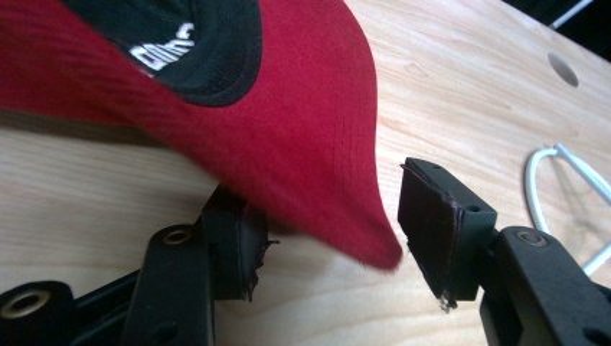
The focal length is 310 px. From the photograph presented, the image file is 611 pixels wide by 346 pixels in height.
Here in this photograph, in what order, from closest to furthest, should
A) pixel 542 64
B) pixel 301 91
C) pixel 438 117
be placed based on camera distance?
1. pixel 301 91
2. pixel 438 117
3. pixel 542 64

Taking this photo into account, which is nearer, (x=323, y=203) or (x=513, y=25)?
(x=323, y=203)

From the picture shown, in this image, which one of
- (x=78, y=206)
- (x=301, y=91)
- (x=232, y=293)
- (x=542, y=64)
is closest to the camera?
(x=232, y=293)

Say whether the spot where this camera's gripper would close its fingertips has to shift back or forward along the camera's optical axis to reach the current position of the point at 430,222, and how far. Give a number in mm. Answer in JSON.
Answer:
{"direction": "back", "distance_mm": 29}

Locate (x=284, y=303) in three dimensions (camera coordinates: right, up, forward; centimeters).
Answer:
(-0.8, -4.8, 11.6)

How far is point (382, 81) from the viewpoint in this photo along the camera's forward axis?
20.1 cm

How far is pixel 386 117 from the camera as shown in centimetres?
18.7

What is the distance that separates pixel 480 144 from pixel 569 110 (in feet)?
0.601

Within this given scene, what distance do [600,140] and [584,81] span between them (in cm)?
10.5

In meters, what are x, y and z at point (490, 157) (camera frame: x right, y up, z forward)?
(0.129, 0.011, 0.216)

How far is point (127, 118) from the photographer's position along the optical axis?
0.098m

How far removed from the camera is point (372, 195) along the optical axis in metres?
0.147

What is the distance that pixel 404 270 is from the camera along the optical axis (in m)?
0.142

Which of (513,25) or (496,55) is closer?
(496,55)

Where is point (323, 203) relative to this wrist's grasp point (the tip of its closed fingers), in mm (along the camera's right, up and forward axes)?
(-3, -4, 8)

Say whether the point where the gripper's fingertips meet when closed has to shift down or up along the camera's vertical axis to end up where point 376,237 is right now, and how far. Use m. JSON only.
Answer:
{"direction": "down", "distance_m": 0.019}

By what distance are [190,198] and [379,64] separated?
0.503 ft

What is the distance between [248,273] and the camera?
77 millimetres

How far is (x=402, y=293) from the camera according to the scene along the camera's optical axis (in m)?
0.139

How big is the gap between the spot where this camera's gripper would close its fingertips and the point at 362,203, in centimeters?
3.1

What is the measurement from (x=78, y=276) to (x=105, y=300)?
0.043 m

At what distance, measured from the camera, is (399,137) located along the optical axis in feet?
0.604

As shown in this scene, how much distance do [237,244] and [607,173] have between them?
1.195 ft

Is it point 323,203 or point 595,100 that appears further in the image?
point 595,100

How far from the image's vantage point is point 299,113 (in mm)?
150

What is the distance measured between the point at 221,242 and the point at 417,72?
20.3cm

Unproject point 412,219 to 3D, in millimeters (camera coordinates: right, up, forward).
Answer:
(33, -14, 95)
